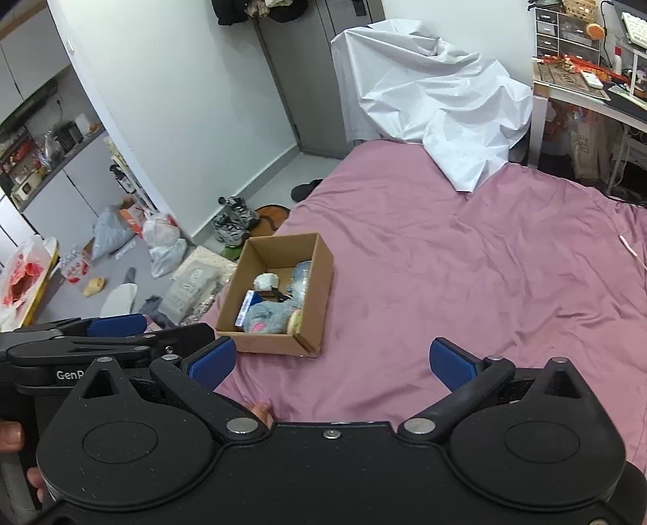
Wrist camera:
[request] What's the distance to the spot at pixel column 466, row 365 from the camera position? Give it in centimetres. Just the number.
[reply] 9.8
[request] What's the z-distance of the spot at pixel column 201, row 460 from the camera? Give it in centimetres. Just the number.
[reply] 4.3
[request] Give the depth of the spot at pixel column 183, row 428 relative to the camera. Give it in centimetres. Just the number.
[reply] 5.1
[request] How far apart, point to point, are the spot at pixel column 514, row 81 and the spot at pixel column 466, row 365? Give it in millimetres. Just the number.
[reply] 925
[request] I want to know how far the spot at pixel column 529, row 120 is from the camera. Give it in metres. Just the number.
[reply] 0.627
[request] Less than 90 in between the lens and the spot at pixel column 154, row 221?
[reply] Yes.
